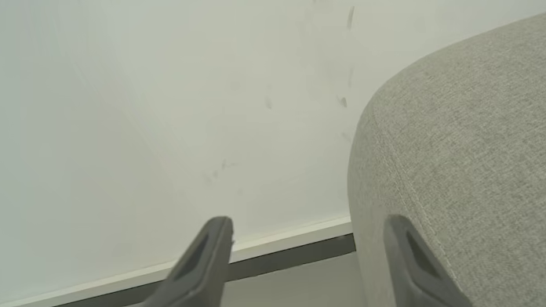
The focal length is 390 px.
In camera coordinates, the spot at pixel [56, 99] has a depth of 0.506 m.
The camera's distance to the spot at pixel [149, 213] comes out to 0.575 m.
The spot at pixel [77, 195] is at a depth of 0.570 m.
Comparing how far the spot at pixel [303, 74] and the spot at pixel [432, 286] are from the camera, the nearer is the spot at pixel [432, 286].
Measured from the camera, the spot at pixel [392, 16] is 0.428 m away.
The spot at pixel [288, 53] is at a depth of 0.457 m.
